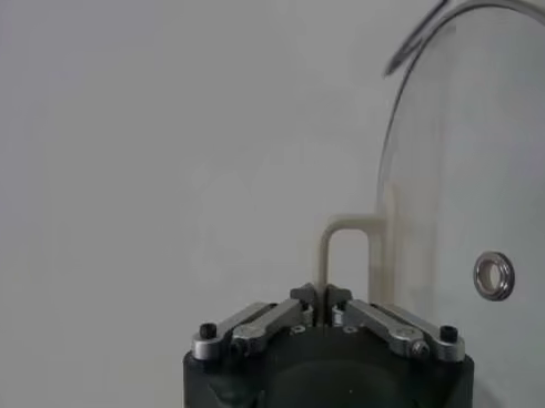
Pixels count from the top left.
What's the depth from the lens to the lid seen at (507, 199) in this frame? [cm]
About 37.8 cm.
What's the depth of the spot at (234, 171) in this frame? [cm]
About 53.0 cm.
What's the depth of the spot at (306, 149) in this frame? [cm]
About 53.1 cm.
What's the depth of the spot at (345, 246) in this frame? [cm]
About 52.2 cm.
